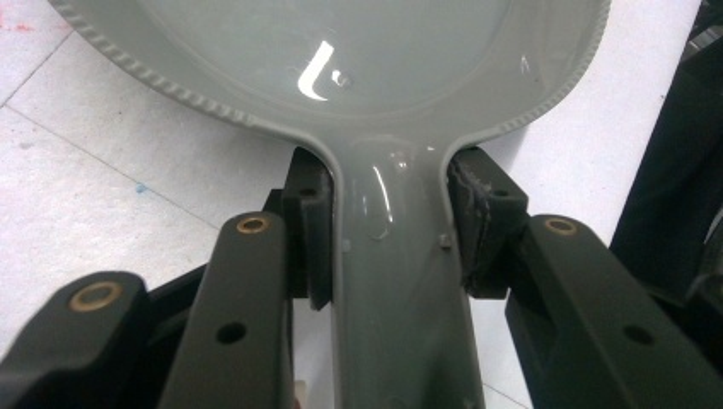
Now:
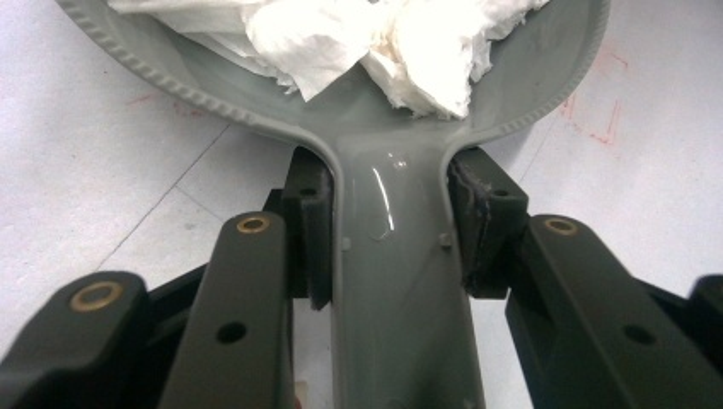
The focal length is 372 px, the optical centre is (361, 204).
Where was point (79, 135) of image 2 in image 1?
out of view
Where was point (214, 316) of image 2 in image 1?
on the gripper
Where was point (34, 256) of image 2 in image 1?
out of view
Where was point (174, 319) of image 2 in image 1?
on the gripper
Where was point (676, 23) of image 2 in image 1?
out of view
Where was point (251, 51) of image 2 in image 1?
out of view
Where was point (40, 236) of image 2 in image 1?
out of view
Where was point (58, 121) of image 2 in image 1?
out of view
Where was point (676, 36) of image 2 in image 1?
out of view
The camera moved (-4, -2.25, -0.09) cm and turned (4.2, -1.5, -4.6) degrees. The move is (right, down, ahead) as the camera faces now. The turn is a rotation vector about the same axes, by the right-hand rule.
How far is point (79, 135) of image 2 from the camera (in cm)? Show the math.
Match in image 1: out of view, so can't triangulate
Depth ~ 10.5 cm
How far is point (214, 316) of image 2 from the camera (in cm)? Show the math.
Match in image 1: it moves with the camera, so can't triangulate
Depth ~ 5.4 cm
